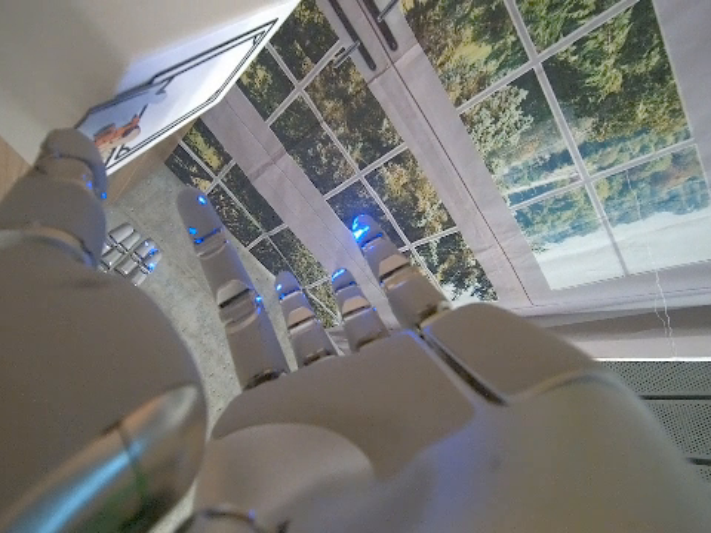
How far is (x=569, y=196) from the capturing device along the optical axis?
61.1 cm

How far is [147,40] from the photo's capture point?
118 mm

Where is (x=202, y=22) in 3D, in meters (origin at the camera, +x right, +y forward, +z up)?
(-0.070, 0.143, 0.101)

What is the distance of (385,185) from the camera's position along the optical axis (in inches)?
28.12

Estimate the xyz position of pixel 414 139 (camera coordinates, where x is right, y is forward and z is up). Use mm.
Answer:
(102, 636, 214)

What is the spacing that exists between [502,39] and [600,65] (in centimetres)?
12.8

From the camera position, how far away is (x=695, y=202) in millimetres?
560

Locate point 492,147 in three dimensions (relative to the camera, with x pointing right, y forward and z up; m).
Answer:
(0.225, 0.602, 0.184)

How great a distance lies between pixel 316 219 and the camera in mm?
839

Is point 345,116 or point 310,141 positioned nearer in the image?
point 345,116

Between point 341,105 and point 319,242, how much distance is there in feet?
1.126

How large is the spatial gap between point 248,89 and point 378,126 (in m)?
0.283

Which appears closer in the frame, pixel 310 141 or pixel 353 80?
pixel 353 80

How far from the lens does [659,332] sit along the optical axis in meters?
0.687

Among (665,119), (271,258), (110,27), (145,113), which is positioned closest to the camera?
(110,27)

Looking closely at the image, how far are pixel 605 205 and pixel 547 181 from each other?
93mm

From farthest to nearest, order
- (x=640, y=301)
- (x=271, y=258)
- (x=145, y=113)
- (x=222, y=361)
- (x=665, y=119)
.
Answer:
(x=271, y=258)
(x=222, y=361)
(x=640, y=301)
(x=665, y=119)
(x=145, y=113)

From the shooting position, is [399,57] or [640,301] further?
[640,301]

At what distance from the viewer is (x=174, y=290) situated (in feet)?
2.724

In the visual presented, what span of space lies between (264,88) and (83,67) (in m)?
0.611

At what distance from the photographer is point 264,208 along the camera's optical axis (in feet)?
2.882

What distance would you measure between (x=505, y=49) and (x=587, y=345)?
57.1cm

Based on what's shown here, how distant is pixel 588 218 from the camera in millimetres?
624
